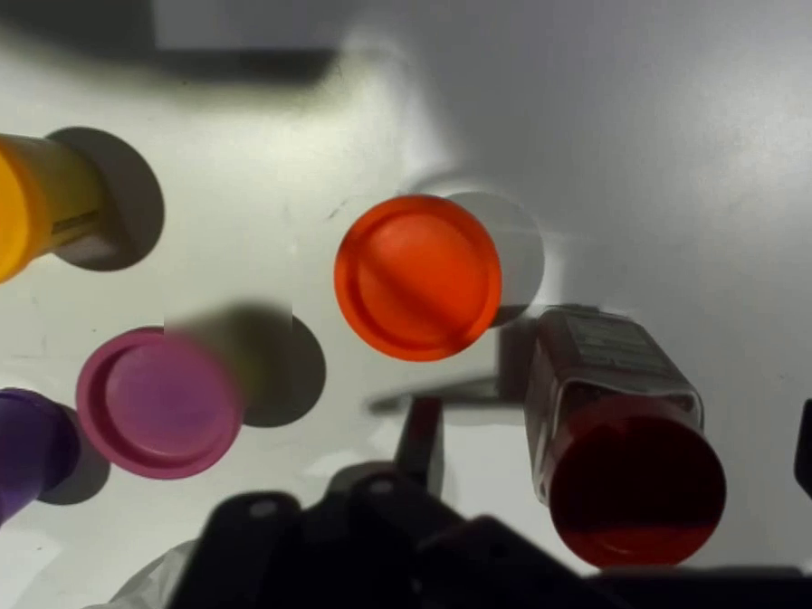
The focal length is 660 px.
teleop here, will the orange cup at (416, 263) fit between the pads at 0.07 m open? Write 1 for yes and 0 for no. 1
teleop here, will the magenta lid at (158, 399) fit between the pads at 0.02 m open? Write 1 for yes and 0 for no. 0
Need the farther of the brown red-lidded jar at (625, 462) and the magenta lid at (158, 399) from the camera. magenta lid
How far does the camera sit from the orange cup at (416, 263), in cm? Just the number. 20.2
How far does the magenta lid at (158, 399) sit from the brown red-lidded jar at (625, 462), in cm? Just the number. 15.1
